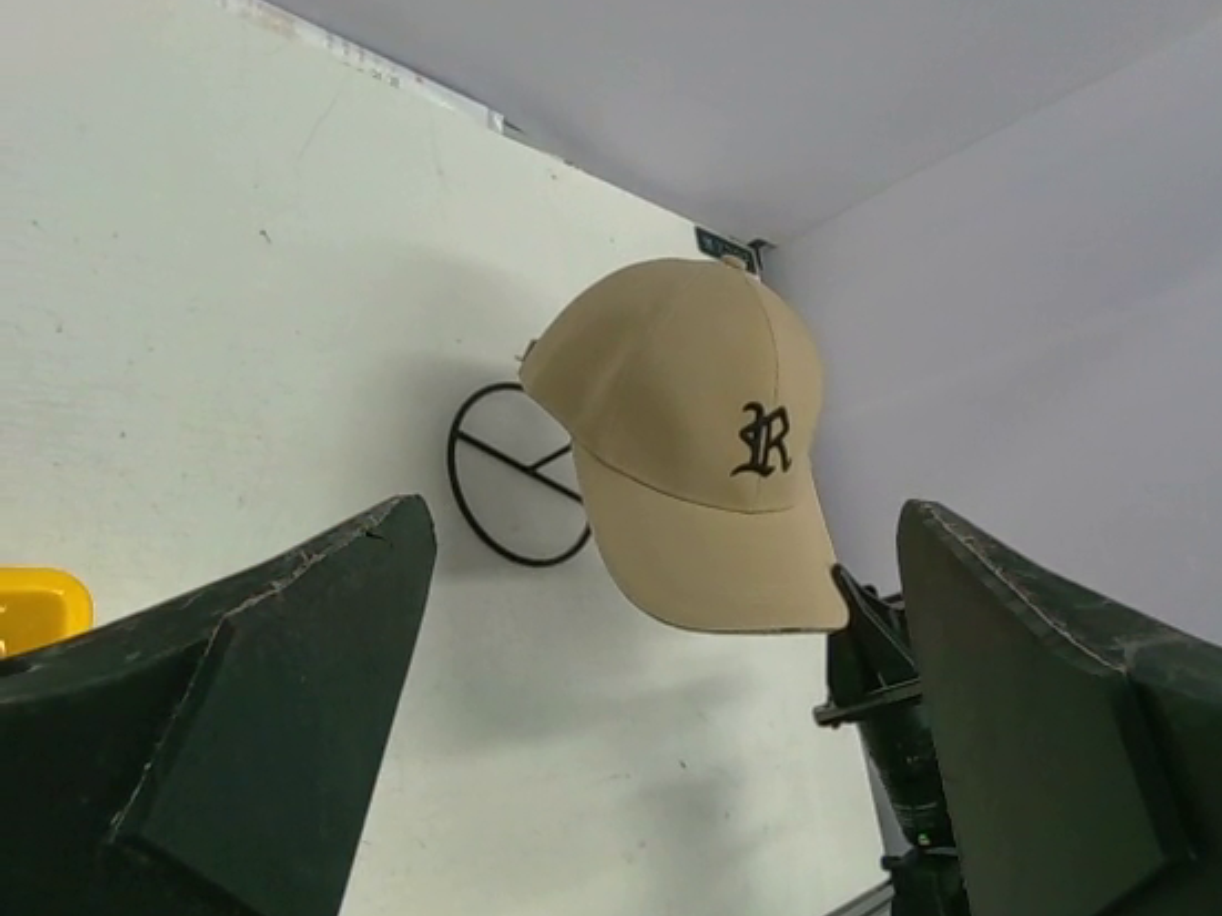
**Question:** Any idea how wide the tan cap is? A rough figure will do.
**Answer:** About 0.15 m.

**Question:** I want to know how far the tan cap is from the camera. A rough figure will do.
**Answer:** It's roughly 0.49 m from the lens.

